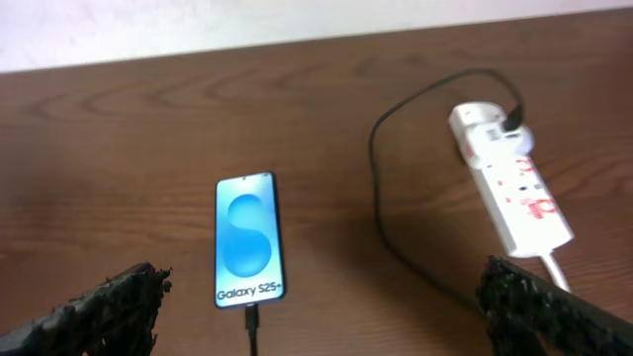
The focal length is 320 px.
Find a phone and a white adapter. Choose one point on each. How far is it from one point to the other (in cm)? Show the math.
Phone: at (249, 256), depth ≈ 35.6 cm
White adapter: at (530, 223), depth ≈ 33.7 cm
Gap across the image ≈ 30.3 cm
Depth gap = 35.6 − 33.7 = 1.9 cm
Straight-line distance = √(gap across the image² + depth gap²) = √(30.3² + 1.9²) = 30.4 cm
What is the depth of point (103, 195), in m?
0.420
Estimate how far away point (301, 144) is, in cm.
44.3
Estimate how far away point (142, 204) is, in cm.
40.9
